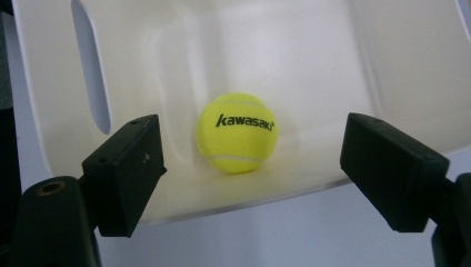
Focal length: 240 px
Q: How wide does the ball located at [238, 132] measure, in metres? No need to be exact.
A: 0.06
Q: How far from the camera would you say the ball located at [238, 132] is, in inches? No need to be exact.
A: 7
